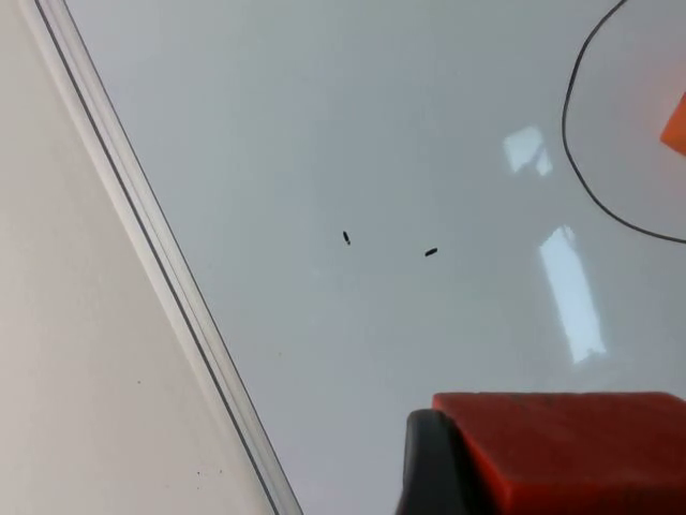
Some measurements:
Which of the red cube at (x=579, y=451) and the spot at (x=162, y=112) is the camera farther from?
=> the spot at (x=162, y=112)
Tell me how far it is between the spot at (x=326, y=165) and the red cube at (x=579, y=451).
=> approximately 8.1 inches
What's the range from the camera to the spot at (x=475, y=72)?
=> approximately 11.5 inches
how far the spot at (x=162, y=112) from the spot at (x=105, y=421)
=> approximately 5.5 inches
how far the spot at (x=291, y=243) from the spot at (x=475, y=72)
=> approximately 4.4 inches
